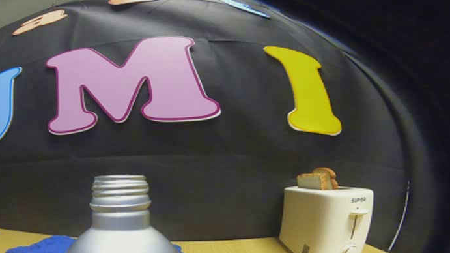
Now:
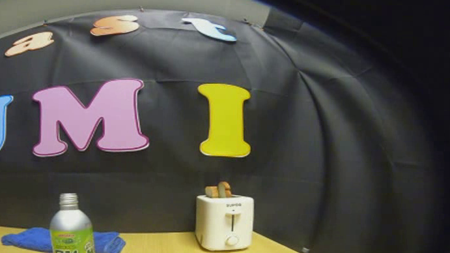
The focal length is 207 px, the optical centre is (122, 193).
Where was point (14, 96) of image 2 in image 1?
[22, 67]
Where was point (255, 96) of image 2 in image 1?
[325, 66]
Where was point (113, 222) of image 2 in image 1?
[167, 225]
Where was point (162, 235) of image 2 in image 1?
[234, 243]
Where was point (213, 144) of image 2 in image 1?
[302, 116]
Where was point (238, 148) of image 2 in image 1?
[329, 124]
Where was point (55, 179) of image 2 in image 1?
[82, 166]
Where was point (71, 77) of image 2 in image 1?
[94, 40]
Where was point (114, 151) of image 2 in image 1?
[169, 121]
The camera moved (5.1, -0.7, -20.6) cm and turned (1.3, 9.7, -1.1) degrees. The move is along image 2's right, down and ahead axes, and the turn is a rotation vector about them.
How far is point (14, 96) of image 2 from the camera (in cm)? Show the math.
In image 1: (22, 67)
Lens distortion: too large to triangulate
Depth ~ 59.1 cm
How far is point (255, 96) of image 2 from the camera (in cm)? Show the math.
In image 1: (325, 66)
Lens distortion: too large to triangulate
Depth ~ 48.7 cm
